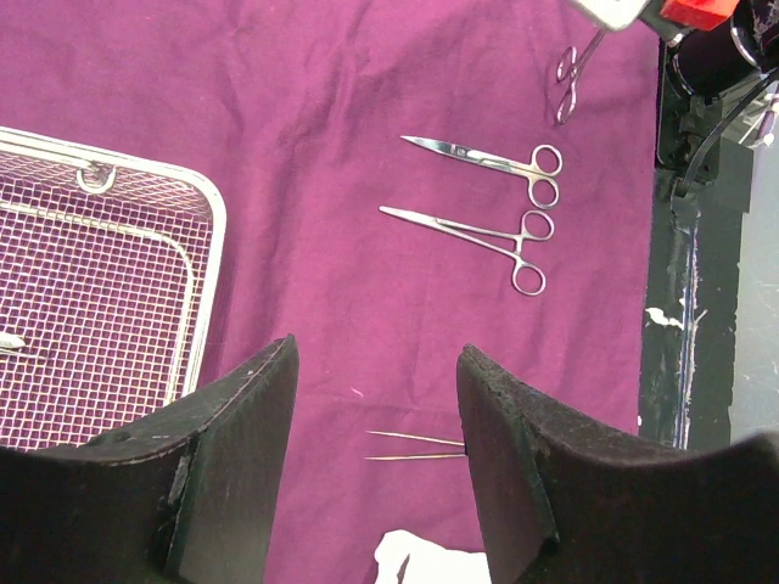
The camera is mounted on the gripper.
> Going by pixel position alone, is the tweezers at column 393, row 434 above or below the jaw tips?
In the image, the tweezers at column 393, row 434 is below the jaw tips.
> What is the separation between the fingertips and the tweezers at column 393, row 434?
It measures 189 millimeters.
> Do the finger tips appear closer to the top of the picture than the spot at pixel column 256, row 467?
Yes.
